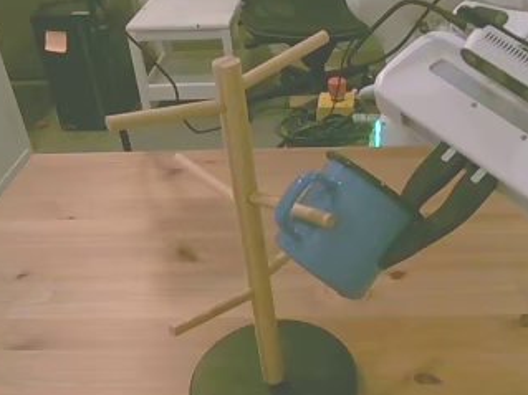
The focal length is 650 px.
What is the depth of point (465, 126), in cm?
47.9
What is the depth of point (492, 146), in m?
0.468
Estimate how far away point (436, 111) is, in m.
0.489
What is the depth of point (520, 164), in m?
0.458
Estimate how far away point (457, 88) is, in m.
0.494
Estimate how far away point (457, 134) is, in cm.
47.8
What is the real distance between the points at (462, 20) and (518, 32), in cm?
4.6
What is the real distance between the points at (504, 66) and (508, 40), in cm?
2.3
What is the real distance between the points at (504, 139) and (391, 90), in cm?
9.6
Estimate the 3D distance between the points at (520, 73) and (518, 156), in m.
0.063
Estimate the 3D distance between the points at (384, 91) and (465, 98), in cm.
6.3
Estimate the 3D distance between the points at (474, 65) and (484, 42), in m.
0.019
